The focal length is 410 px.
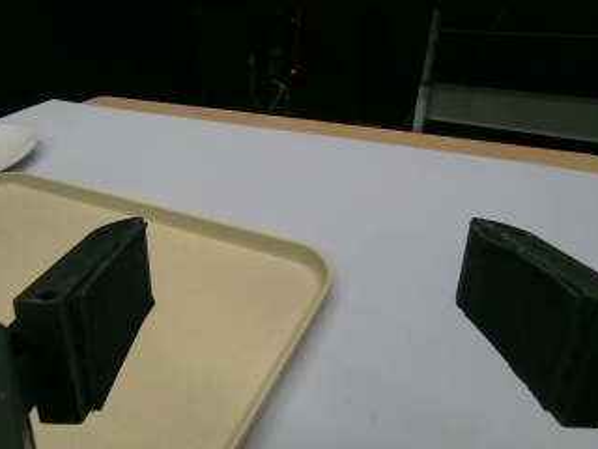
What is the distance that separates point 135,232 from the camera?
86 millimetres

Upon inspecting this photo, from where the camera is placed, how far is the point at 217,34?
1448mm

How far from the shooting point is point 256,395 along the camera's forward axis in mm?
201

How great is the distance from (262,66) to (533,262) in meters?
1.98

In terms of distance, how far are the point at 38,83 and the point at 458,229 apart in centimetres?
118.6

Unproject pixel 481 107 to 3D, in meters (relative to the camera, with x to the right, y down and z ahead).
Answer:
(0.687, -0.443, 1.589)

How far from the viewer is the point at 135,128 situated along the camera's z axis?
522 mm

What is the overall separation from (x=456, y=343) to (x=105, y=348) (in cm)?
21.0

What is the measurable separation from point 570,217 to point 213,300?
0.29m

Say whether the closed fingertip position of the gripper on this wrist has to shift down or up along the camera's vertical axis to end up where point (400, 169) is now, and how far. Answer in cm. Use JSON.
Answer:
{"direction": "up", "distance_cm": 6.1}

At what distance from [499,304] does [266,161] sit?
36.0 cm

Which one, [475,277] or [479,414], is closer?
[475,277]

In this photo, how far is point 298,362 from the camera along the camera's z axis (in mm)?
226

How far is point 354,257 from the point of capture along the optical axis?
299mm

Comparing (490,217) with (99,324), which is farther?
(490,217)

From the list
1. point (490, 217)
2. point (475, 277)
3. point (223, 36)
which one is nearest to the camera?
point (475, 277)

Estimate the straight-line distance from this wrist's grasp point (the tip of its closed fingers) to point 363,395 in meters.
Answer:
0.13

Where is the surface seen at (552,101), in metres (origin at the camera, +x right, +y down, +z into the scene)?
(0.883, -0.429, 1.483)

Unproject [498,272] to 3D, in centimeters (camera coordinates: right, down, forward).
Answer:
(4.2, 1.0, 9.0)

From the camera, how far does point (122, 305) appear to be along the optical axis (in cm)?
8.0

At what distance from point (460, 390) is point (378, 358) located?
4.3 centimetres

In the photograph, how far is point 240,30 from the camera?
1.46 meters

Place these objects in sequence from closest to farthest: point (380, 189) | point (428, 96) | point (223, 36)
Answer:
point (380, 189), point (223, 36), point (428, 96)

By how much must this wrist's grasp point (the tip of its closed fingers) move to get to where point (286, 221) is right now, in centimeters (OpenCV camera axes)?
(-1.1, -0.9, 22.5)

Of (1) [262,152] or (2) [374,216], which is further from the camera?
(1) [262,152]

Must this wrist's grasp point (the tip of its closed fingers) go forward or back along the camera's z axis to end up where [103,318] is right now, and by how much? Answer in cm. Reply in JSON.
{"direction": "back", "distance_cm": 4.1}

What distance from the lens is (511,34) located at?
1.47m
